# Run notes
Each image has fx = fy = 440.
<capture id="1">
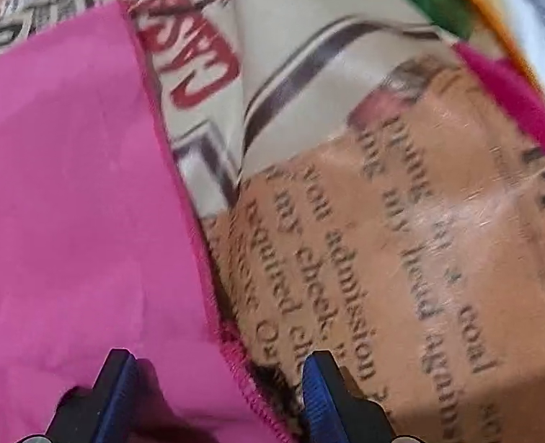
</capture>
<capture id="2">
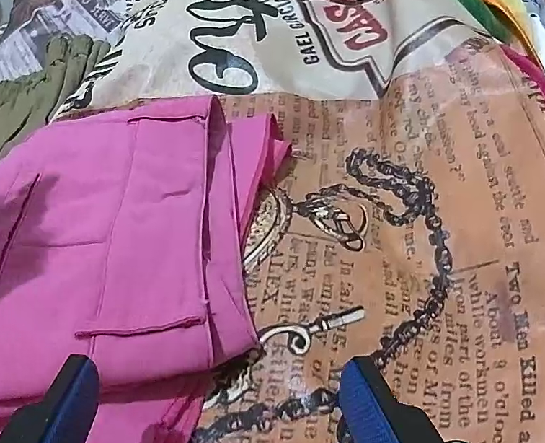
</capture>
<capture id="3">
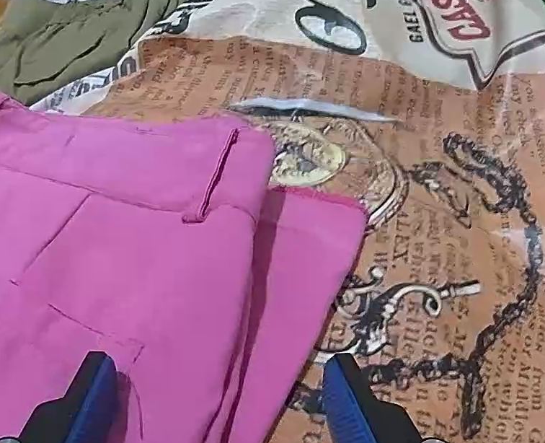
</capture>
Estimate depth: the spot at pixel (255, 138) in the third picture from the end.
It's roughly 15.5 centimetres from the lens.

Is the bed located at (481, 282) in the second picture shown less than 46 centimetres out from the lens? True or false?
true

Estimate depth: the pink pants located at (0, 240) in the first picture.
Its depth is about 16.4 centimetres.

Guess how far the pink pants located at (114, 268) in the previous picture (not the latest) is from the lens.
18.2 centimetres, roughly.

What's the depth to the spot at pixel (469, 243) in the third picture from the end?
12.2 centimetres, roughly.

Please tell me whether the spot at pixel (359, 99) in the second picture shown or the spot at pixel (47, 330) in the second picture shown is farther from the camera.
Probably the spot at pixel (359, 99) in the second picture shown.

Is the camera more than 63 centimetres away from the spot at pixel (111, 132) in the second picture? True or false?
false

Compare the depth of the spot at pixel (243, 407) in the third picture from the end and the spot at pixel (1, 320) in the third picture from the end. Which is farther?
I'd go with the spot at pixel (1, 320) in the third picture from the end.

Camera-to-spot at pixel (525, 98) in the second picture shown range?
Close to 25.1 centimetres.

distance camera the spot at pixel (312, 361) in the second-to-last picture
The depth is 17.1 centimetres.

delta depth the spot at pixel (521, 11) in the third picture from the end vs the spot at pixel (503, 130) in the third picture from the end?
That's about 6.2 centimetres.

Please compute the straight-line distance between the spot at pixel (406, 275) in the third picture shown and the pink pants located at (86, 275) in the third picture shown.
Roughly 12.7 centimetres.

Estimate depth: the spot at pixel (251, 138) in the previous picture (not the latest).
27.1 centimetres or so.

